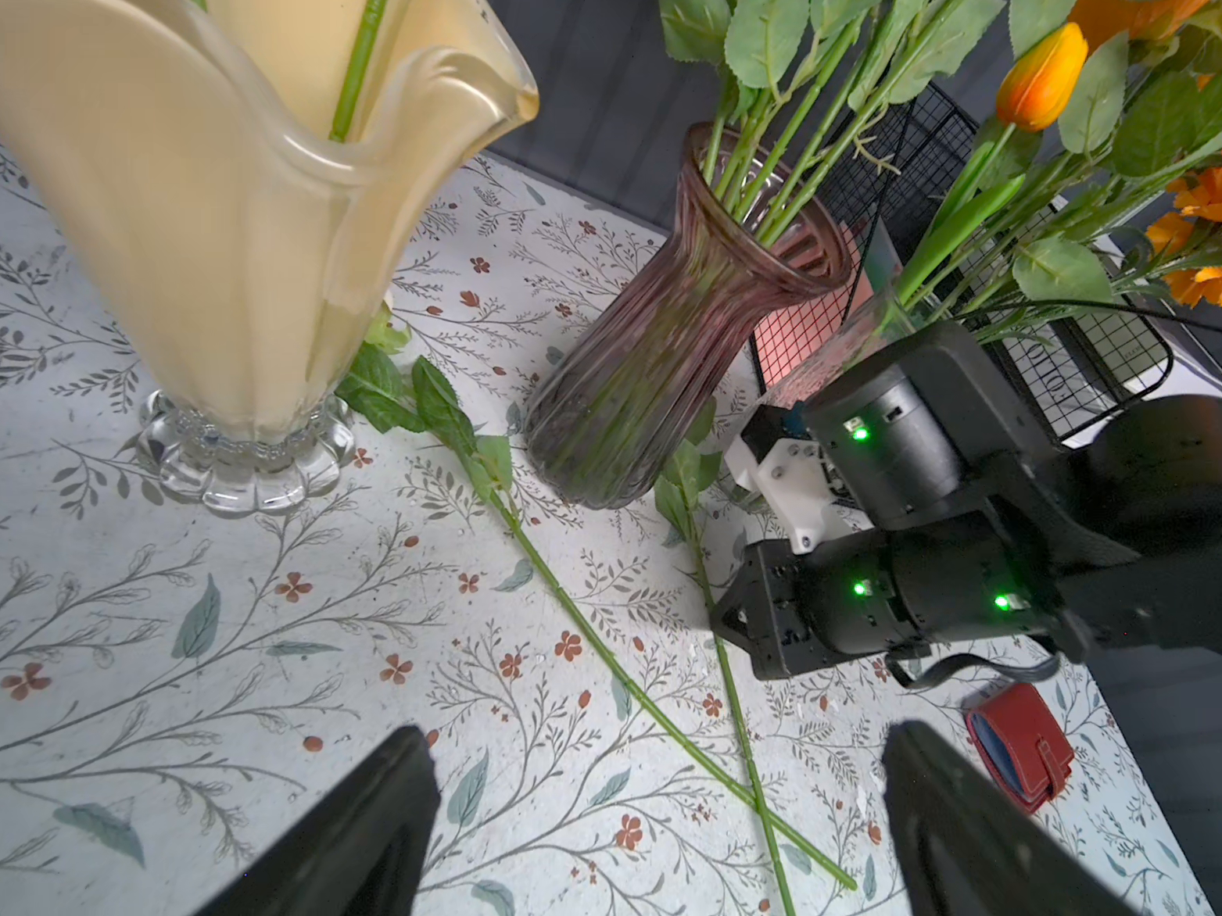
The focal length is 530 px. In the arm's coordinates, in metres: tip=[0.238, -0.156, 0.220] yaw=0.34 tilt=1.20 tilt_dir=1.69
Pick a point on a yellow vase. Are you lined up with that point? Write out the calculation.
Yellow vase: pixel (235, 225)
Spot straight below the gripper: (430, 840)
Gap right in the picture ≈ -0.111 m
Gap up in the picture ≈ 0.108 m
Picture right, in the arm's axes = (cos(yaw), sin(yaw)) = (cos(0.34), sin(0.34)) = (0.943, 0.333)
Picture up, in the arm's axes = (-sin(yaw), cos(yaw)) = (-0.333, 0.943)
Move = gap right × picture right + gap up × picture up = -0.111 × (0.943, 0.333) + 0.108 × (-0.333, 0.943) = (-0.141, 0.065) m
Goal = tip + move = (0.238, -0.156) + (-0.141, 0.065) = (0.097, -0.091) m
Distance to move = √((-0.141)² + 0.065²) = 0.155 m
Lined up (within 0.02 m)? 0.155 ≥ 0.02, so no
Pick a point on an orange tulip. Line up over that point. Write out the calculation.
Orange tulip: pixel (1038, 85)
Spot straight below the gripper: (430, 840)
Gap right in the picture ≈ 0.182 m
Gap up in the picture ≈ 0.297 m
Picture right, in the arm's axes = (cos(yaw), sin(yaw)) = (cos(0.34), sin(0.34)) = (0.943, 0.333)
Picture up, in the arm's axes = (-sin(yaw), cos(yaw)) = (-0.333, 0.943)
Move = gap right × picture right + gap up × picture up = 0.182 × (0.943, 0.333) + 0.297 × (-0.333, 0.943) = (0.073, 0.341) m
Goal = tip + move = (0.238, -0.156) + (0.073, 0.341) = (0.311, 0.185) m
Distance to move = √(0.073² + 0.341²) = 0.349 m
Lined up to begin with (within 0.02 m)? 0.349 ≥ 0.02, so no
